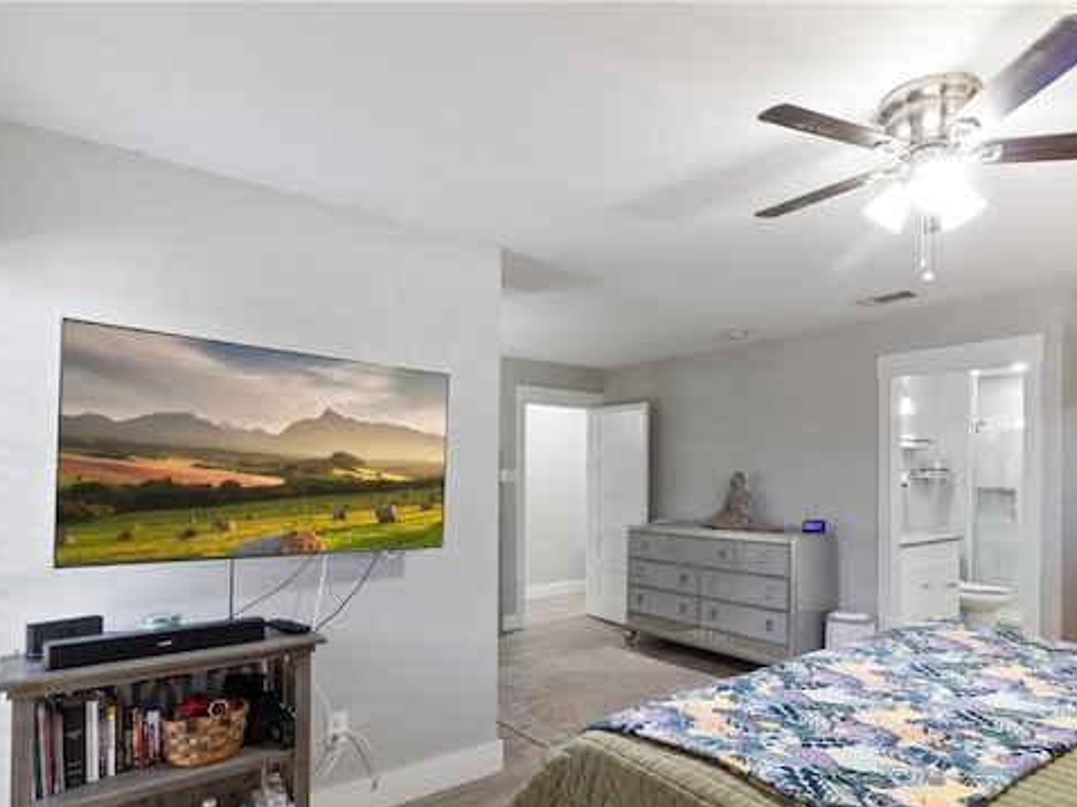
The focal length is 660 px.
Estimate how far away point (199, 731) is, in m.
1.956
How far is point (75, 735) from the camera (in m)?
1.830
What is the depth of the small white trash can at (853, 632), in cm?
410.9
